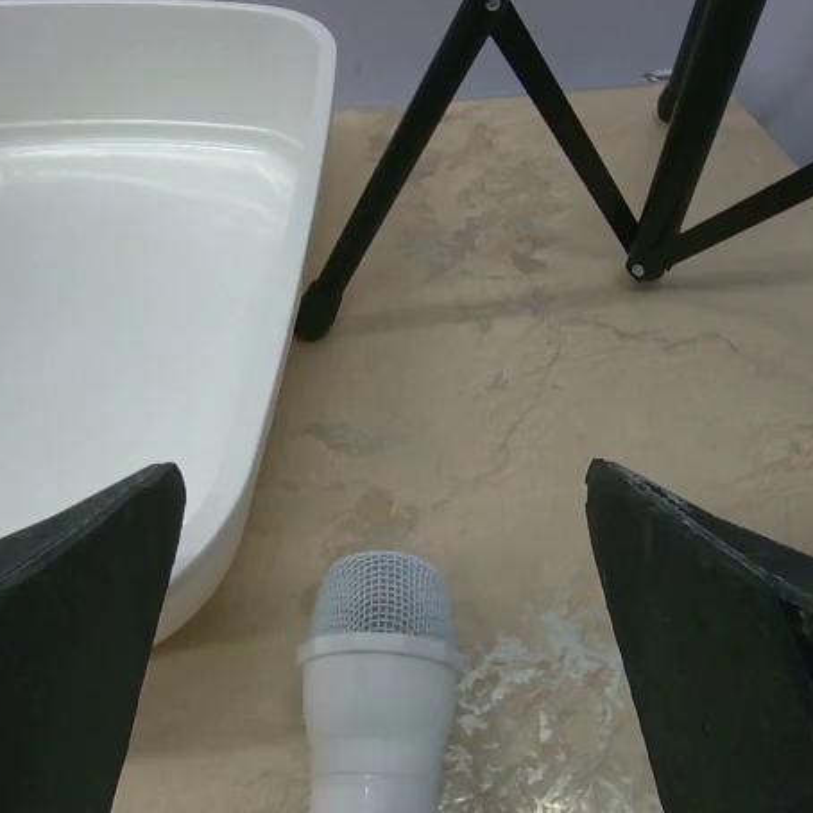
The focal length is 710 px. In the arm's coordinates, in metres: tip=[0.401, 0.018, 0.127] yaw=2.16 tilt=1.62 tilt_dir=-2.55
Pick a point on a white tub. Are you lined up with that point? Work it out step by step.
White tub: pixel (59, 194)
Where the gripper would land, going straight down: (390, 613)
Error right in the picture ~ -0.189 m
Error up in the picture ~ 0.263 m
Picture right, in the arm's axes = (cos(yaw), sin(yaw)) = (cos(2.16), sin(2.16)) = (-0.556, 0.831)
Picture up, in the arm's axes = (-sin(yaw), cos(yaw)) = (-0.831, -0.556)
Move = error right * picture right + error up * picture up = -0.189 * (-0.556, 0.831) + 0.263 * (-0.831, -0.556) = (-0.113, -0.303) m
Goal = tip + move = (0.401, 0.018) + (-0.113, -0.303) = (0.288, -0.285) m
Distance to move = sqrt((-0.113)**2 + (-0.303)**2) = 0.323 m
Lined up (within 0.02 m)? 0.323 >= 0.02, so no
